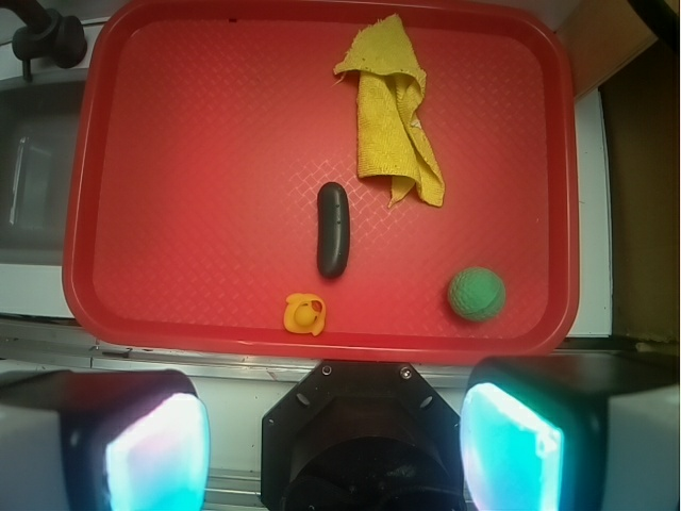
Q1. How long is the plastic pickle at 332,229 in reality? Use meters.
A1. 0.074 meters.

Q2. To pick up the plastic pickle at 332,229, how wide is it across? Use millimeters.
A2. 24 millimeters.

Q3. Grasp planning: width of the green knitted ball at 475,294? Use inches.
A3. 1.6 inches.

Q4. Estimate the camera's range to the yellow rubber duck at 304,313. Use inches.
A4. 10.4 inches.

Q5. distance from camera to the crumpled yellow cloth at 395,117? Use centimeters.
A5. 27.0 centimeters.

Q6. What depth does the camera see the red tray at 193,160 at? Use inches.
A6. 11.4 inches.

